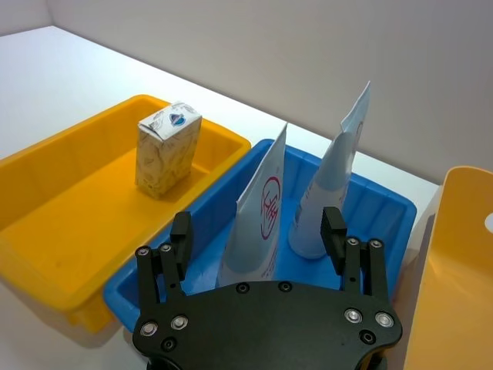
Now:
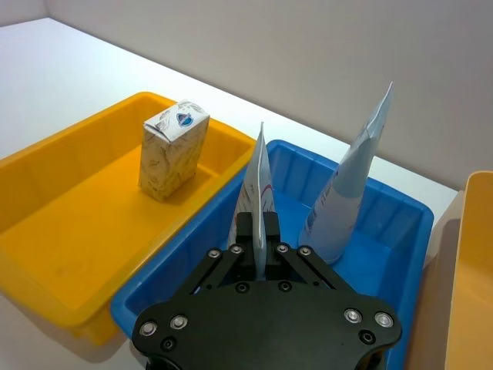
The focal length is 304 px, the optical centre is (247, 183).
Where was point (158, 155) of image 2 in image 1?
[152, 153]
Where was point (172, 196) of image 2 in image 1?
[168, 193]
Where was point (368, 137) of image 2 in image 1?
[342, 131]
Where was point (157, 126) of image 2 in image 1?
[151, 126]
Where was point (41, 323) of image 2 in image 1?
[41, 312]
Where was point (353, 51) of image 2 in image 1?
[342, 54]
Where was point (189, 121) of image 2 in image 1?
[181, 121]
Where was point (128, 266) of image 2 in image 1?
[121, 255]
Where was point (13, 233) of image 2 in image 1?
[15, 229]
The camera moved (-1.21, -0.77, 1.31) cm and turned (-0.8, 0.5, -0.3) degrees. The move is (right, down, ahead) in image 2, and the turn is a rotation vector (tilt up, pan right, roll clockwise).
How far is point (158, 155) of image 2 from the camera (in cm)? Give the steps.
In image 1: (152, 153)
Lens distortion: small
With the camera's turn undone = (152, 153) rotated by (0.8, -0.5, 0.3) degrees = (149, 148)
Shift in x = 149 − 158 = -9 px, too small to triangulate
Depth by eye ≈ 27.3 cm
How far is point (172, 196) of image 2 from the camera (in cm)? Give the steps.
In image 1: (168, 193)
Lens distortion: small
With the camera's turn undone = (168, 193) rotated by (0.8, -0.5, 0.3) degrees = (165, 188)
Shift in y = 188 − 196 = -8 px, too small to triangulate
Depth by eye ≈ 33.7 cm
